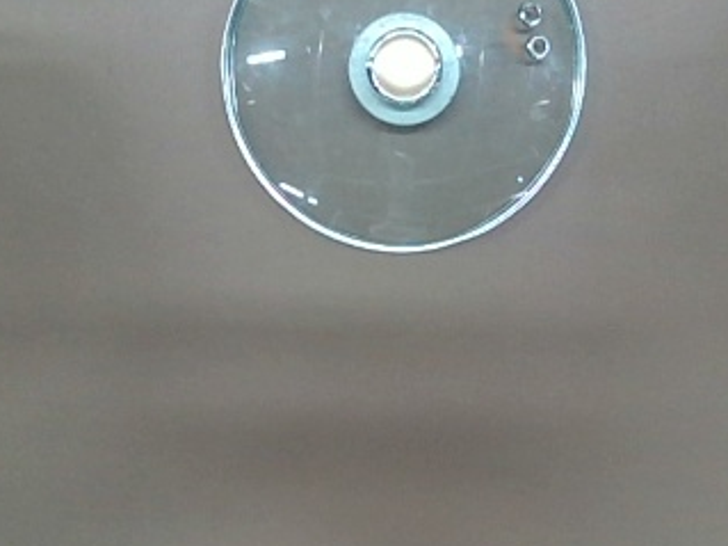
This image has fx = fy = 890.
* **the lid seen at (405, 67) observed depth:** 0.540 metres
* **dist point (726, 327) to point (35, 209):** 0.486 metres
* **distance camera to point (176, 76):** 0.595 metres
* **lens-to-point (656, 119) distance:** 0.588 metres
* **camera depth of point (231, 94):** 0.594 metres
